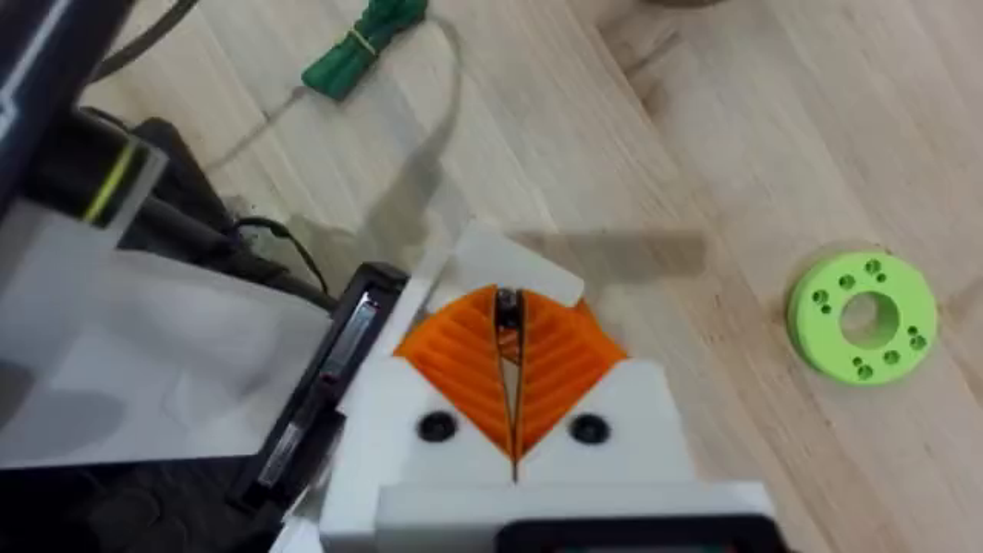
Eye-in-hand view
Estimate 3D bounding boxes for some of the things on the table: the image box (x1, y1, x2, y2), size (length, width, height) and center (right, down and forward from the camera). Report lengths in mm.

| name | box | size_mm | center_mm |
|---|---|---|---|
| lime green plastic ring | [786, 252, 937, 386] | [91, 84, 21] | [243, 27, 373] |

